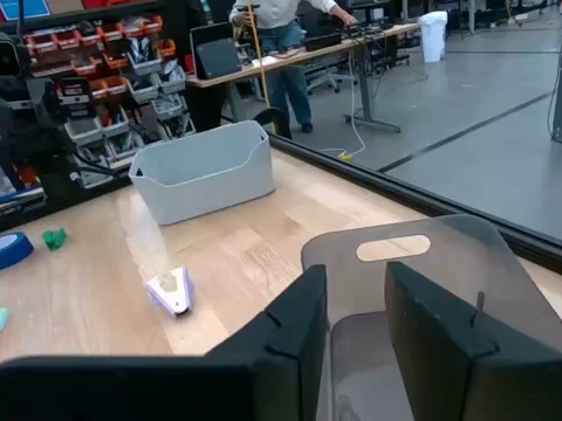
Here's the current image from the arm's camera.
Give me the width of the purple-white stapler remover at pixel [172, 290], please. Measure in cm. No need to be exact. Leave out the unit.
3

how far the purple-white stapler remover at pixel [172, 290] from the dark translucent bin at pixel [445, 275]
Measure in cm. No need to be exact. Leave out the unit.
26

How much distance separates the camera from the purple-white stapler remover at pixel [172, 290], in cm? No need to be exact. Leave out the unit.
38

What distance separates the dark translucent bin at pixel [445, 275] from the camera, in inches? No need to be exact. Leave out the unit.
10

